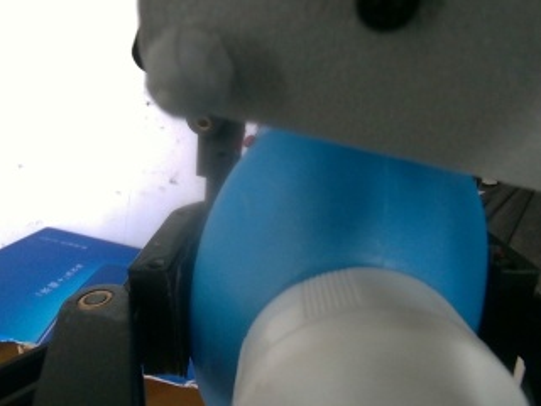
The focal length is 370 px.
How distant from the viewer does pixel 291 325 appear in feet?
0.18

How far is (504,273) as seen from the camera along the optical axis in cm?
7.3

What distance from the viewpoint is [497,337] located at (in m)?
0.07

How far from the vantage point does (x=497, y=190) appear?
42.9cm

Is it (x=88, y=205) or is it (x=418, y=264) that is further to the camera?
(x=88, y=205)

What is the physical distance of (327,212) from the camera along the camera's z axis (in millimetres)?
66

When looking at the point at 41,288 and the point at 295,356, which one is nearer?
the point at 295,356

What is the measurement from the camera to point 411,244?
6.7 cm

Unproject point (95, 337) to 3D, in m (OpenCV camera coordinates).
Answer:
(-0.029, 0.023, 0.061)

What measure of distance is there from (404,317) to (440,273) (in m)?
0.02

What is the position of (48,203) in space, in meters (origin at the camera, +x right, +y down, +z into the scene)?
(-0.229, 0.001, 0.379)

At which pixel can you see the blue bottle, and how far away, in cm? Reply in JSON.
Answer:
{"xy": [340, 229], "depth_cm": 6.6}

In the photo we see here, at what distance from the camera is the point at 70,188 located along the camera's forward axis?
373 millimetres

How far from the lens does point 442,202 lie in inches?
2.76

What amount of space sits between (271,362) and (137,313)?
3.7 centimetres

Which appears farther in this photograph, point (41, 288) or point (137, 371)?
point (41, 288)

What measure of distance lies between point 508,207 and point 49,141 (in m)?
0.50
